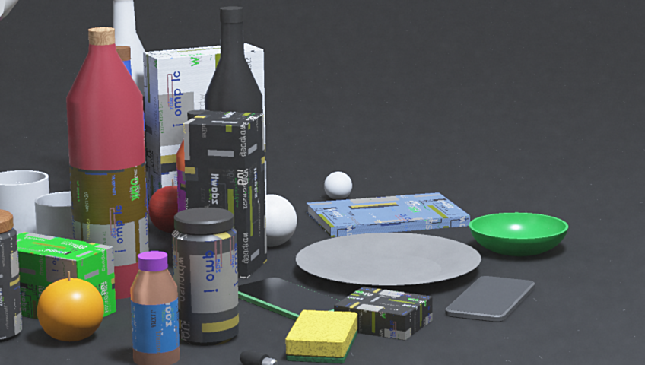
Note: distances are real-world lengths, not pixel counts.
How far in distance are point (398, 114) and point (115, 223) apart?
1123mm

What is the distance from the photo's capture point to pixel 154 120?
2.348 meters

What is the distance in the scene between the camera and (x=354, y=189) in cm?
247.7

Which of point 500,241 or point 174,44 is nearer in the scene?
point 500,241

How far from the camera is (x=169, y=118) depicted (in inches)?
91.93

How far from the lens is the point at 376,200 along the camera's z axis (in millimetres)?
2359

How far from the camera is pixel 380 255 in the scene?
2131mm

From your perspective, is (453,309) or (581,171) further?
(581,171)

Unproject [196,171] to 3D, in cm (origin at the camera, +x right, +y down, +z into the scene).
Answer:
(-15.1, -1.3, 203.8)

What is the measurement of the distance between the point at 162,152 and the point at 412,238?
0.397 meters

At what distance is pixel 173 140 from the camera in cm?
234.4

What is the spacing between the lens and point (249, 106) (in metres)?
2.179

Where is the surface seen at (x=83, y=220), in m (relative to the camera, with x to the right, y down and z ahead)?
(-0.277, 0.045, 1.966)

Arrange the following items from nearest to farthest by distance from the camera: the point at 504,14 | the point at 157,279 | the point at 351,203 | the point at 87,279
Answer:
the point at 157,279 < the point at 87,279 < the point at 351,203 < the point at 504,14

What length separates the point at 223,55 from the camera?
2183 millimetres

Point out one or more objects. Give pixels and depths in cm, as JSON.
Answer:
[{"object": "ball", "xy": [338, 185], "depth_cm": 239.8}, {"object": "phone", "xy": [284, 297], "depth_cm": 195.2}]

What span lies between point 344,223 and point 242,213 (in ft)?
0.793

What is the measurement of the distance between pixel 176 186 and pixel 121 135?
0.319m
